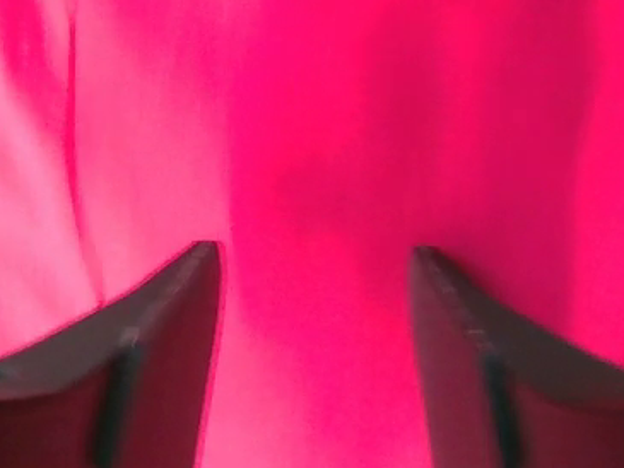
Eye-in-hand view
How far into the scene is pixel x=217, y=14, counting from the camera?
(A) 0.248 m (B) 0.150 m
=> (B)
Would pixel x=344, y=431 be more than 0.08 m from the camera in this shot?
(A) Yes (B) No
=> (A)
In three-dimensional space, how far apart are pixel x=89, y=221 and pixel x=313, y=441?
(A) 0.087 m (B) 0.148 m
=> (A)
Pixel x=392, y=419 to pixel x=200, y=19, how far?
(A) 0.107 m (B) 0.050 m (C) 0.023 m
=> (A)
Along the viewing direction, how far away is pixel x=89, y=228?
(A) 0.122 m (B) 0.192 m
=> (B)
Depth to pixel x=392, y=419, please.
(A) 0.170 m (B) 1.214 m (C) 0.630 m (D) 0.327 m
=> (A)
